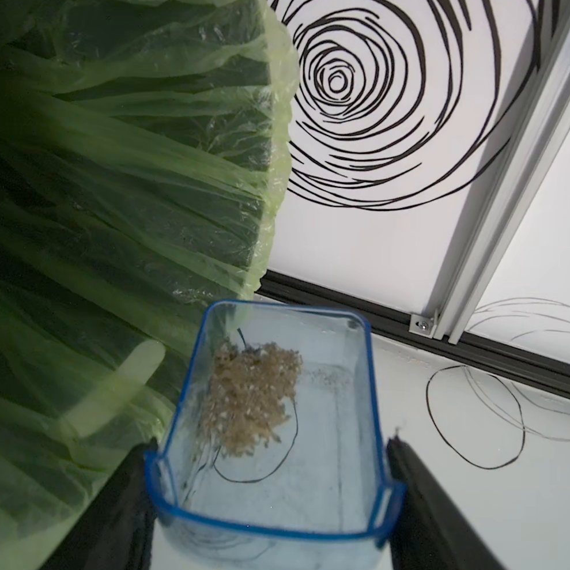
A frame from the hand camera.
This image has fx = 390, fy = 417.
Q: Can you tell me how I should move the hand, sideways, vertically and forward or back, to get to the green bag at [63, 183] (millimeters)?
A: From the current fingertip position, the green bag at [63, 183] is reached by moving 131 mm left, 10 mm up and 167 mm forward.
